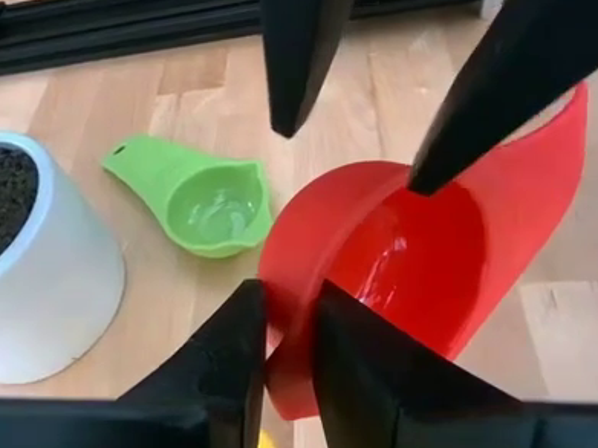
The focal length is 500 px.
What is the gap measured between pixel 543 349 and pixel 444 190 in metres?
0.12

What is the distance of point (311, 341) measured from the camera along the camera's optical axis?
0.10 metres

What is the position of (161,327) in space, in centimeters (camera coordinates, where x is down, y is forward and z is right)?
(4.9, 22.7, -6.5)

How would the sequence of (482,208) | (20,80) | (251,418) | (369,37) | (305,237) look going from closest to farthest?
(251,418)
(305,237)
(482,208)
(369,37)
(20,80)

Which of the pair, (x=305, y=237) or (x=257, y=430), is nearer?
(x=257, y=430)

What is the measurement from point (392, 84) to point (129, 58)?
194 millimetres

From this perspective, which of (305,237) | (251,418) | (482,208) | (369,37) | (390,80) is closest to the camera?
(251,418)

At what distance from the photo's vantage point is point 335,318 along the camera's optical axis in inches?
3.40

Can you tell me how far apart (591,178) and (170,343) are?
0.21 meters

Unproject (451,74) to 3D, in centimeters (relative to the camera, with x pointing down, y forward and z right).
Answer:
(-8.7, 29.6, 8.7)

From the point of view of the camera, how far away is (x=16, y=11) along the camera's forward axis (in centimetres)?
38.8

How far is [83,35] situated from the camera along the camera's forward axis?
1.164 ft

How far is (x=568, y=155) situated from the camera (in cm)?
14.5

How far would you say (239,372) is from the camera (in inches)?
2.59

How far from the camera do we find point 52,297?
19.2 centimetres

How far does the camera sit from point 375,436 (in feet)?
0.23

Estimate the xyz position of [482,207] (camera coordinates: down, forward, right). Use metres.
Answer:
(-0.004, 0.123, 0.043)

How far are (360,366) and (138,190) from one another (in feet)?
0.68

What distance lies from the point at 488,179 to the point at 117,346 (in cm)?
17.9

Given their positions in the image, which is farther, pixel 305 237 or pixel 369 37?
pixel 369 37

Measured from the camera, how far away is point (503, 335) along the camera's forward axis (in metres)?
0.21

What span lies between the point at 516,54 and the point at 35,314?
0.19 metres

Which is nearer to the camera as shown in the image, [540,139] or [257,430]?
[257,430]
